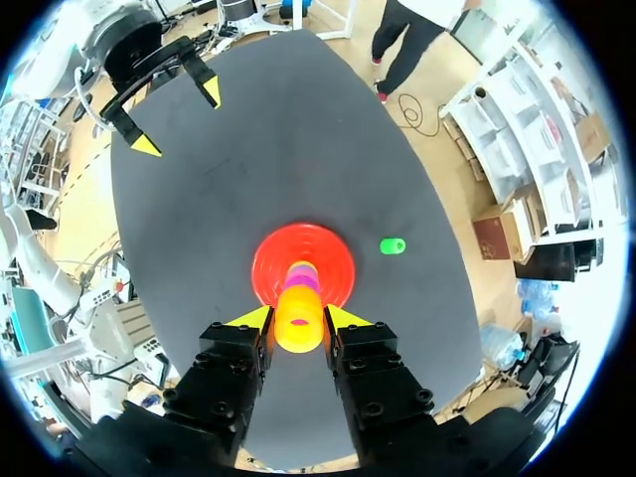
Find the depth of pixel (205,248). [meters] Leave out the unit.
0.357
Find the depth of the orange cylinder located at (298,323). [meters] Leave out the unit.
0.098
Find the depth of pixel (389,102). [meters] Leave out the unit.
1.171
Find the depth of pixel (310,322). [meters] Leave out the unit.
0.099
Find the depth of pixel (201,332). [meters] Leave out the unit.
0.345
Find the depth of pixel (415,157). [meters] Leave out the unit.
0.380
